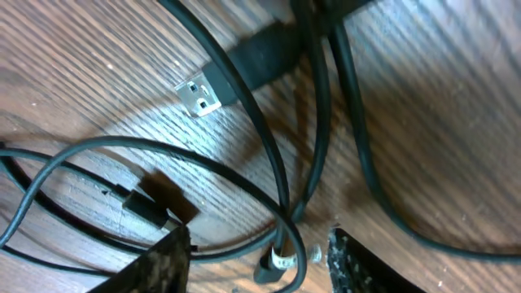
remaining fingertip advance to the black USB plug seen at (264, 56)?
1.0 centimetres.
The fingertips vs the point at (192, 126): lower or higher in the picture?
Lower.
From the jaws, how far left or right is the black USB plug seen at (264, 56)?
0.2 centimetres to the right.
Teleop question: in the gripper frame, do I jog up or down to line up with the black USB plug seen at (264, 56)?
Up.
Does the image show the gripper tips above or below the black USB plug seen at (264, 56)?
Below.
